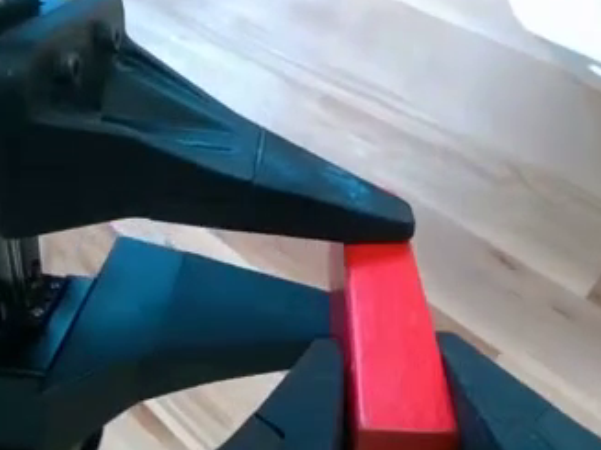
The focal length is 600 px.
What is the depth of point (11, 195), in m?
0.113
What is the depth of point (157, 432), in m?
0.401
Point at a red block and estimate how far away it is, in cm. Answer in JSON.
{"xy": [401, 423], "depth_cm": 8.0}
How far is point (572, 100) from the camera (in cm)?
28.2
